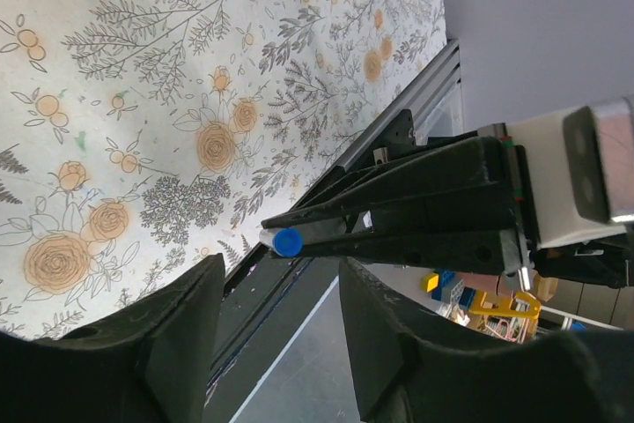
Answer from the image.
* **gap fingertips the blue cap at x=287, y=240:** 0.025 m.
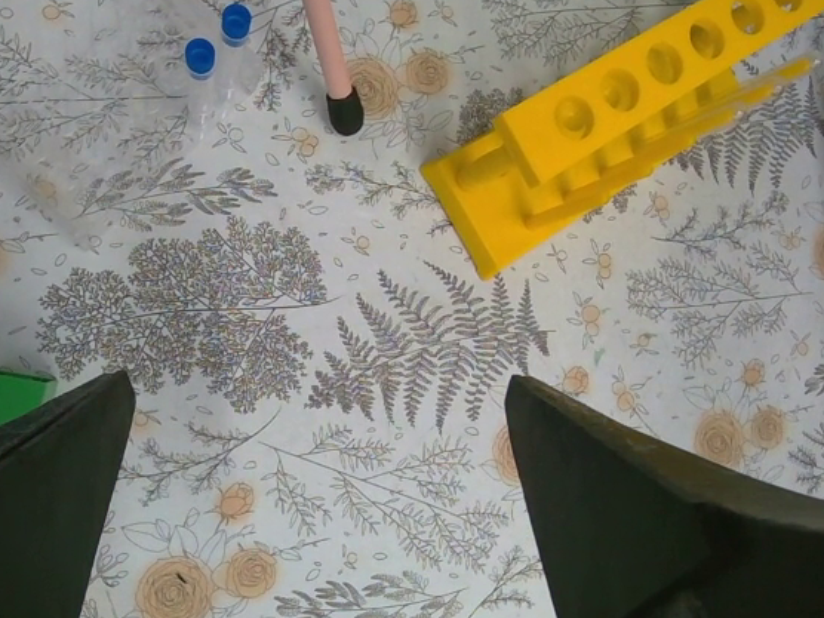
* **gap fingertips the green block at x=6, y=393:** 0.202 m.
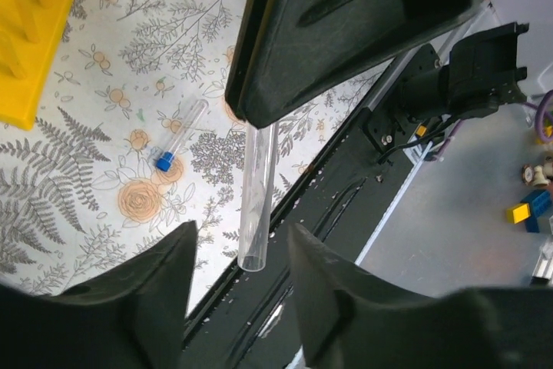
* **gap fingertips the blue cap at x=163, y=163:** 0.182 m.
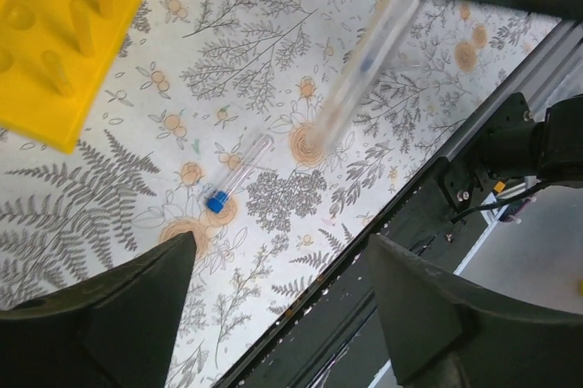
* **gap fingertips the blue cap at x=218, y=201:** 0.148 m.
